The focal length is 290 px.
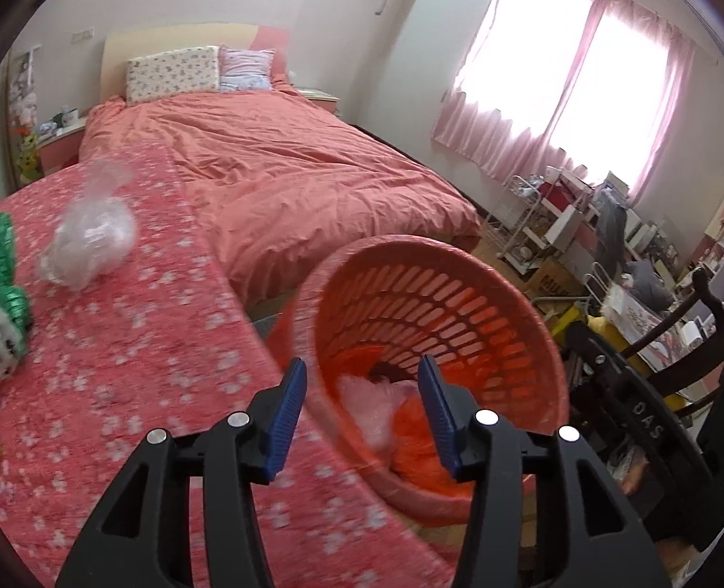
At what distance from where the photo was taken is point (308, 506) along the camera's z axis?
0.113 meters

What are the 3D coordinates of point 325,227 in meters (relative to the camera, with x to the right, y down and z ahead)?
(-0.088, -0.160, 0.682)

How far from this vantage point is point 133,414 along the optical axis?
4.32 inches

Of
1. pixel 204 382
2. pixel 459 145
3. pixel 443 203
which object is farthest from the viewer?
pixel 459 145

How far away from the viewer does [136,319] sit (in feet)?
0.480

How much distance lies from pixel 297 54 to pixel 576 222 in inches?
100.64

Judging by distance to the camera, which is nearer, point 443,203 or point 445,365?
point 445,365

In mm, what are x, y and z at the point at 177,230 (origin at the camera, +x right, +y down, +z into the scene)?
(-160, -55, 208)

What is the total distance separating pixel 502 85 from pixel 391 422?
97.62 inches

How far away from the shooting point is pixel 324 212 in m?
0.710

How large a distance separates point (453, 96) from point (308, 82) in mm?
1337

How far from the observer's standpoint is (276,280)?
62.0 cm

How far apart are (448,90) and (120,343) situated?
271.5 cm

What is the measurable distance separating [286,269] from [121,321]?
49.1 centimetres

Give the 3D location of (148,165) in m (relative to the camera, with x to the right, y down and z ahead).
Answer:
(-0.268, -0.160, 0.262)

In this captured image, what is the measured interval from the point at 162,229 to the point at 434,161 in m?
2.657

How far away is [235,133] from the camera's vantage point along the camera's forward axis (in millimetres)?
1013

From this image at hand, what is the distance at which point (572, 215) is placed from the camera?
4.300ft

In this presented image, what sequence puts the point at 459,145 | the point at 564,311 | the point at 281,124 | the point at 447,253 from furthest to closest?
1. the point at 459,145
2. the point at 564,311
3. the point at 281,124
4. the point at 447,253

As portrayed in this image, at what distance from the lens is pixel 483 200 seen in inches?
87.78

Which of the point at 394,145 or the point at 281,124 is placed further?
the point at 394,145

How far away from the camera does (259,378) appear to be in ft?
0.504

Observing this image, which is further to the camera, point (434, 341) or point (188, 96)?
point (188, 96)
